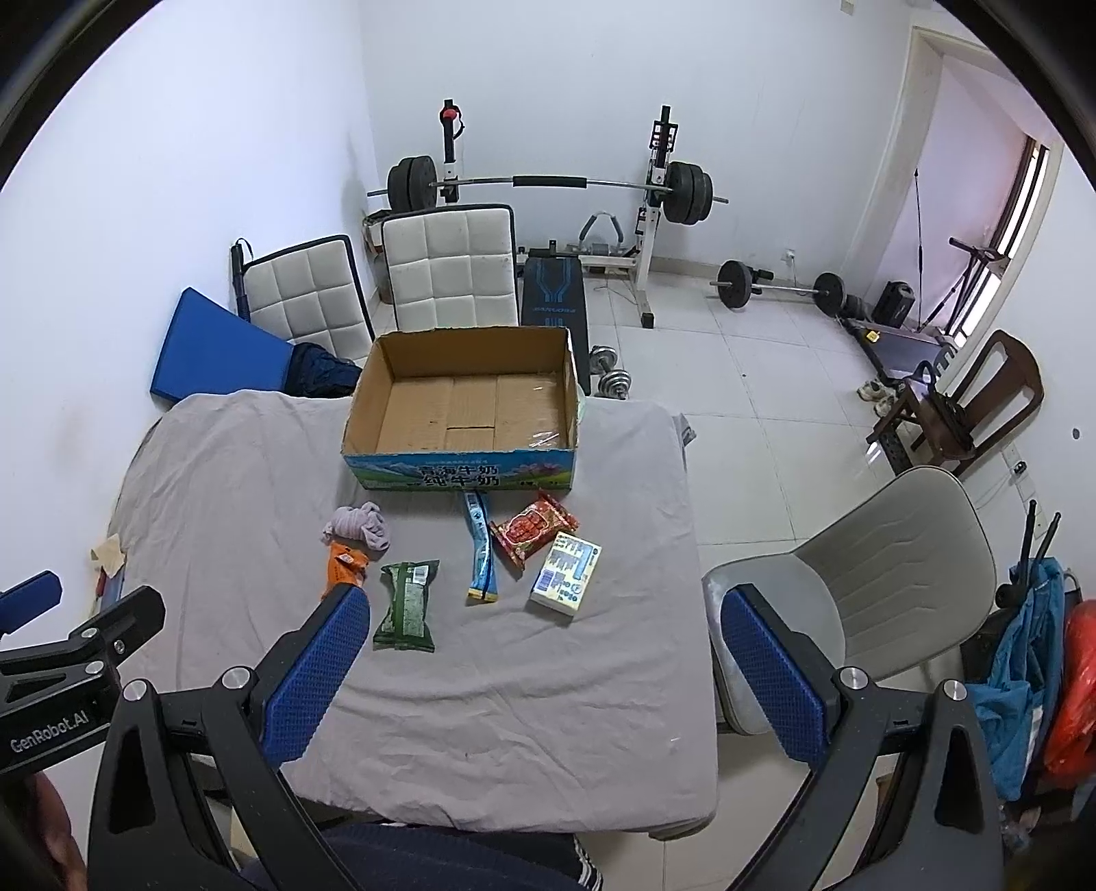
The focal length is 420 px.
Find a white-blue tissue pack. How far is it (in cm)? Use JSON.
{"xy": [567, 575], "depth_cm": 51.5}
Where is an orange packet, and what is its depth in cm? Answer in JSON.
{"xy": [342, 566], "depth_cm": 51.6}
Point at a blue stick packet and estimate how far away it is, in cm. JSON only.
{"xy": [481, 547], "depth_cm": 55.9}
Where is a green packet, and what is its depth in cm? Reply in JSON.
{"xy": [407, 607], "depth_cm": 48.9}
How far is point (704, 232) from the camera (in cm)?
207.2
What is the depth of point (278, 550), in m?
0.557
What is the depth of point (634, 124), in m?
1.566
